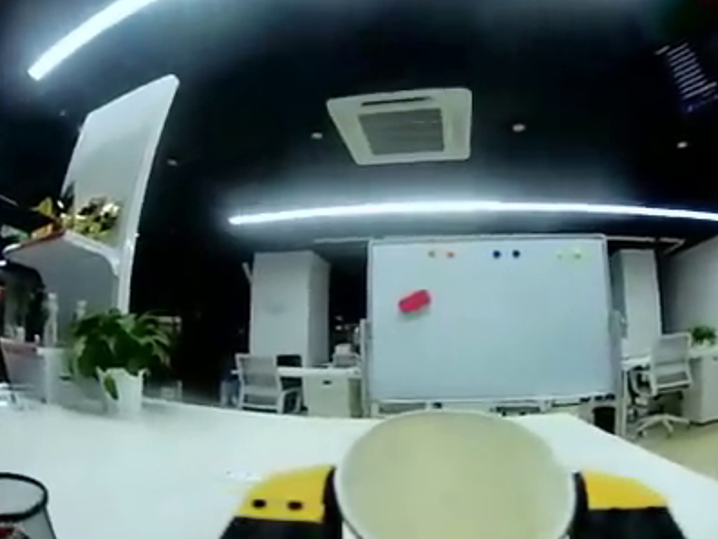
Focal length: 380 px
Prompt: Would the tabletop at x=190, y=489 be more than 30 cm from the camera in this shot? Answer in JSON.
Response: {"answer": true}

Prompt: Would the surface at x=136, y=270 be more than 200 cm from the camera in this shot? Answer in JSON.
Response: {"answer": true}

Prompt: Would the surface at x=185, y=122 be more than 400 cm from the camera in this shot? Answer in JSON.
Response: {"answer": false}

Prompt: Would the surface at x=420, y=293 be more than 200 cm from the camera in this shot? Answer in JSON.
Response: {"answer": false}

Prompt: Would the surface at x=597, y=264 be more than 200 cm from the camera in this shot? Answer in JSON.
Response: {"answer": false}

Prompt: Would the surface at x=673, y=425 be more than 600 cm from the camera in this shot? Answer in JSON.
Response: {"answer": false}

